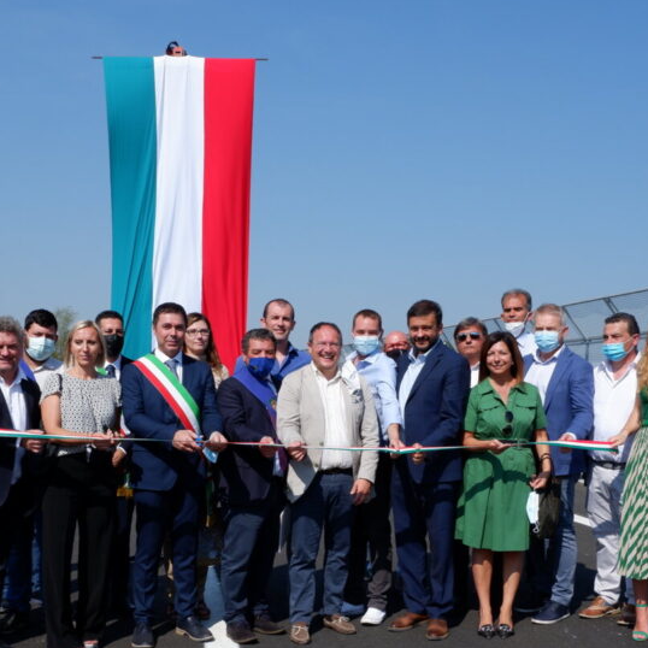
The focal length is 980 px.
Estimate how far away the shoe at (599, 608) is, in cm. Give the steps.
Opposite edges: (576, 614), (621, 605)
Real size parallel to the image plane ≈ 27.2 cm
Size in pixels = √((621 − 576)² + (614 − 605)²) = 46 px
Distance = focal length × real size / size in pixels = 980 × 27.2 / 46 = 579.5 cm
